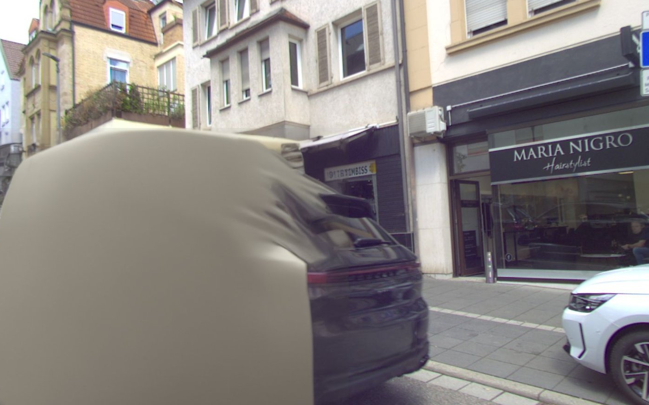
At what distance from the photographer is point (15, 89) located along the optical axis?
35542mm

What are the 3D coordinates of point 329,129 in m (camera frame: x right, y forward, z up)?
(0.14, 12.01, 1.87)

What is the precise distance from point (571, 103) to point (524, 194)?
233 inches

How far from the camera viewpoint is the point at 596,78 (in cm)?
742

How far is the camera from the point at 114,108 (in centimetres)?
2193

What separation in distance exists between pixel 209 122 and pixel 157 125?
7.90 metres

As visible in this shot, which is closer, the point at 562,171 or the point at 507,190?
the point at 562,171

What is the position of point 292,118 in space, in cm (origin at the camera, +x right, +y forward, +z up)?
(-83, 1215, 214)

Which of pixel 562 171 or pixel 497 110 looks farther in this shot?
pixel 497 110

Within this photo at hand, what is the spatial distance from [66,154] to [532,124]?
25.6 meters

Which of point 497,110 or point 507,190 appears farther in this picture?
point 507,190

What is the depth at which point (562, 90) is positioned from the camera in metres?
7.74

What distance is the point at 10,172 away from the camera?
34996mm

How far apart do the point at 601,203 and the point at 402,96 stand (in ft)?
39.6

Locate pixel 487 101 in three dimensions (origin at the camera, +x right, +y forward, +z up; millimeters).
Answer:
(3260, 8927, 1950)

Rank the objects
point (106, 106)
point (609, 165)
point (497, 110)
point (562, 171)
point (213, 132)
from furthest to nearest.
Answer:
point (106, 106) → point (213, 132) → point (497, 110) → point (562, 171) → point (609, 165)

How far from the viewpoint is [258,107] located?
1272 centimetres

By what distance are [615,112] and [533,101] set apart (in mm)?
1442

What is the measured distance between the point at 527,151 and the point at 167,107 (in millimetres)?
19589

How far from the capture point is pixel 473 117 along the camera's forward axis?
29.5 ft

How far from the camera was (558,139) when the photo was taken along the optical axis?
8.05 m

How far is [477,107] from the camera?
8.85 m

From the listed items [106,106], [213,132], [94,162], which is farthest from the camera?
[94,162]
